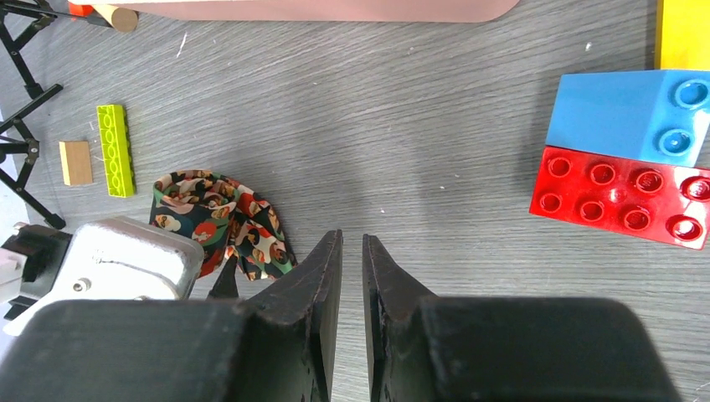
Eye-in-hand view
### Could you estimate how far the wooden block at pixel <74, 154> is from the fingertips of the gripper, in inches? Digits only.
16.7

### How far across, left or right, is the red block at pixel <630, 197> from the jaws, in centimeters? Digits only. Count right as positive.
11.5

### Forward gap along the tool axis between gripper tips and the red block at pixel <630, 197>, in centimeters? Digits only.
1.4

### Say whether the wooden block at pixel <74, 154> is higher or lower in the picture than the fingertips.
higher

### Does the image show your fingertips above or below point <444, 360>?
above

